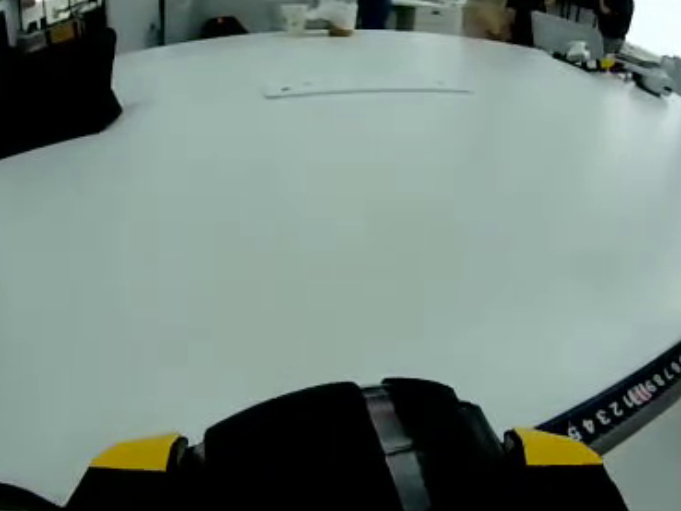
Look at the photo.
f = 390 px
**Which object lies further away from the lens, the spot at <347, 144> or the spot at <656, 93>?**
That's the spot at <656, 93>.

**Which object lies further away from the lens, the spot at <82, 238> or the spot at <432, 338>?**
That's the spot at <82, 238>.

**Which object lies further away from the lens, the spot at <303, 231> or the spot at <281, 96>?**
That's the spot at <281, 96>.

**What's the camera's distance to the spot at <600, 384>? In cm, please.**
Roughly 16.4 cm.

